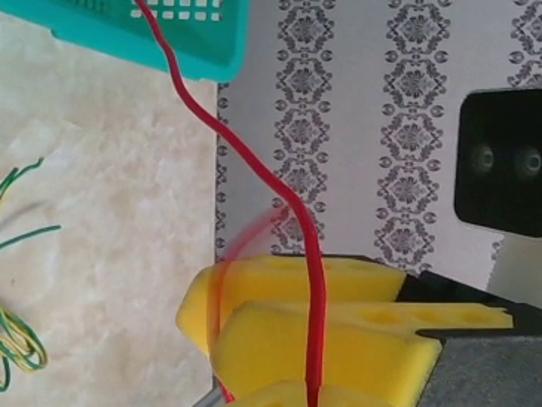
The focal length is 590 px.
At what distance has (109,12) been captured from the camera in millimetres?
475

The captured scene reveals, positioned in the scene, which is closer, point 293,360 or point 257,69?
point 293,360

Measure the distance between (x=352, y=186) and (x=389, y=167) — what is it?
0.165 ft

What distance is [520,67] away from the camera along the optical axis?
0.595m

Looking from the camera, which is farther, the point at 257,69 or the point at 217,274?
the point at 257,69

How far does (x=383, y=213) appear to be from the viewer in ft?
2.218

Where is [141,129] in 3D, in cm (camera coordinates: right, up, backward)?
(-11.6, 6.7, -53.8)

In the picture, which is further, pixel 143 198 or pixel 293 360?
pixel 143 198

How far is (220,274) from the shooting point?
0.472ft

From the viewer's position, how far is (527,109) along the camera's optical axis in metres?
0.159

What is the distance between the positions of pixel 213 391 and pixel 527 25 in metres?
0.544

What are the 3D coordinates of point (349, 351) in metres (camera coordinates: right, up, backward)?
(0.014, -0.026, -0.104)

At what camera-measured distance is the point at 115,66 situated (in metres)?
0.495

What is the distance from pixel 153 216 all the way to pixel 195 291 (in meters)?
0.433

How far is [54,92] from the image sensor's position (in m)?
0.438

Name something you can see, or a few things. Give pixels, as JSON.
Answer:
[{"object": "red cable", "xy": [242, 147]}]

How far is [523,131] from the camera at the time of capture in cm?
16.0

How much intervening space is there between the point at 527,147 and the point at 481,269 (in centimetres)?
51.3
